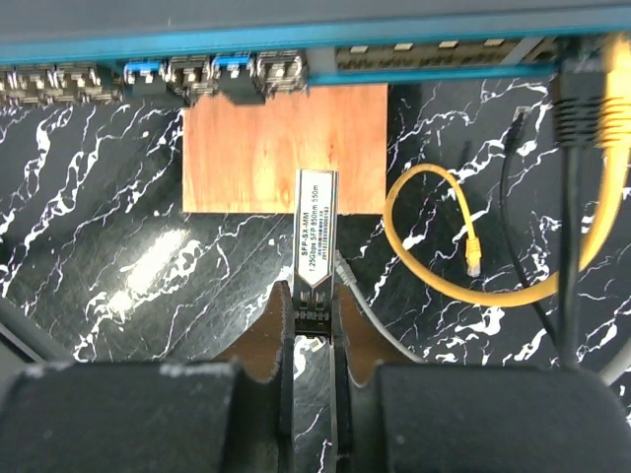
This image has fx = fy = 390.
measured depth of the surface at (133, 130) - 17 in
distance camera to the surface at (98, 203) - 17 in
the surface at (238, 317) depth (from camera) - 17 in
